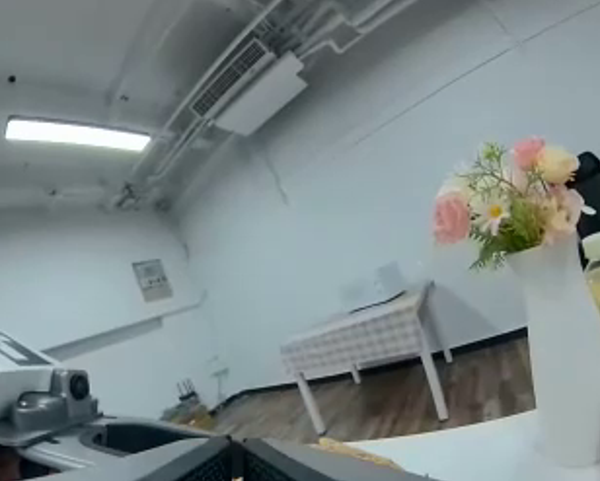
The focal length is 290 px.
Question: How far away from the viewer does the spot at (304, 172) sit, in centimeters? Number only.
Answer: 301.7

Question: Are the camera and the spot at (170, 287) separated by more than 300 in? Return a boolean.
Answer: False

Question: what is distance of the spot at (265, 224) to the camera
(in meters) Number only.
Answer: 3.268

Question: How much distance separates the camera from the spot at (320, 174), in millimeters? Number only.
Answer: 2937

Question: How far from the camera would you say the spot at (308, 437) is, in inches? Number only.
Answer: 78.2

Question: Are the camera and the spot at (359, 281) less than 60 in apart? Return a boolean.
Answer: False

